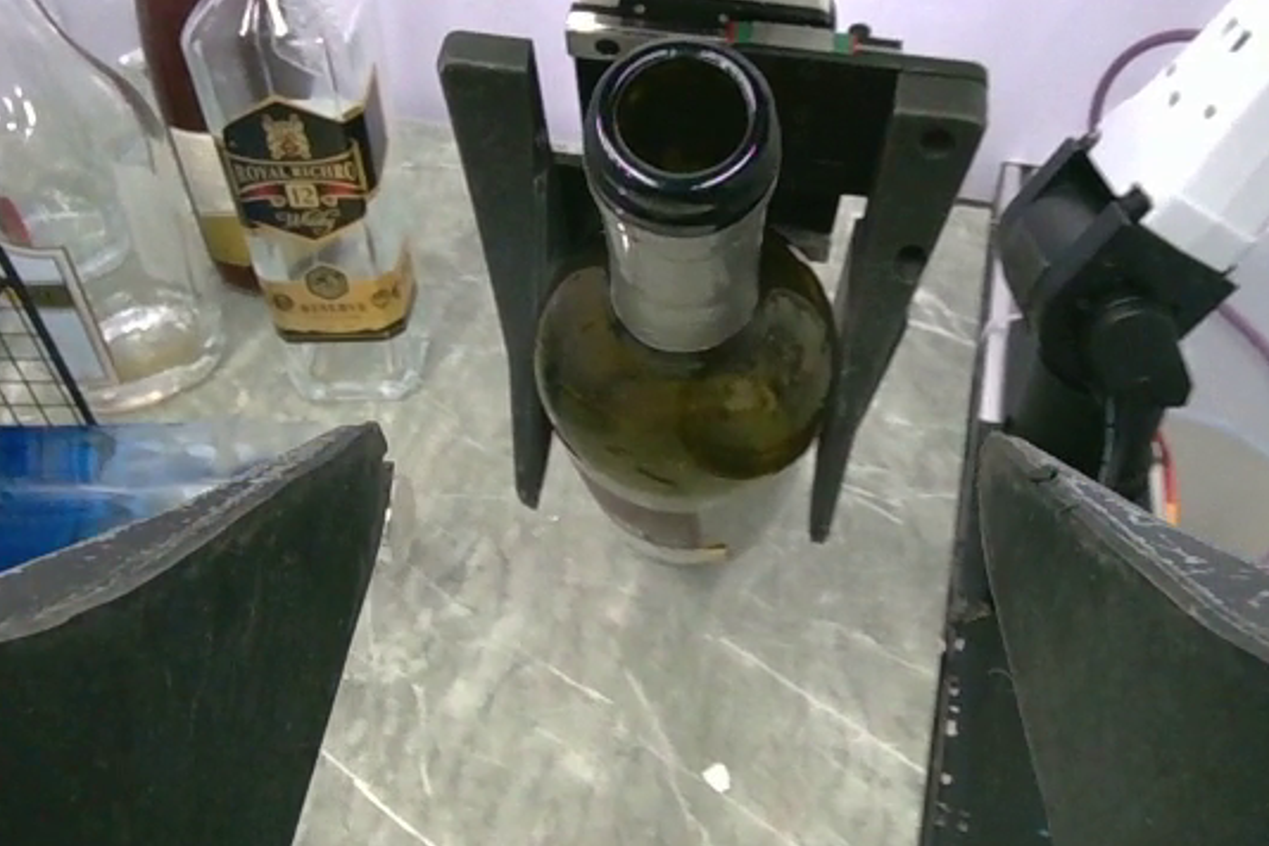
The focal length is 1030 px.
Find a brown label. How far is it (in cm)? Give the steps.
Pixel: (329, 305)
Edge pixels: (272, 315), (415, 291)
Apparent size = sqrt((415 - 272)^2 + (315 - 291)^2) = 145 px
Physical size ≈ 6.6 cm
Depth = focal length * physical size / apparent size = 1030 * 6.6 / 145 = 46.9 cm
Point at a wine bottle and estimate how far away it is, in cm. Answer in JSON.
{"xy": [685, 329], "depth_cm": 19.4}
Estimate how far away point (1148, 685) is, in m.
0.093
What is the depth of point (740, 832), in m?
0.351
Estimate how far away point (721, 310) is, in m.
0.190
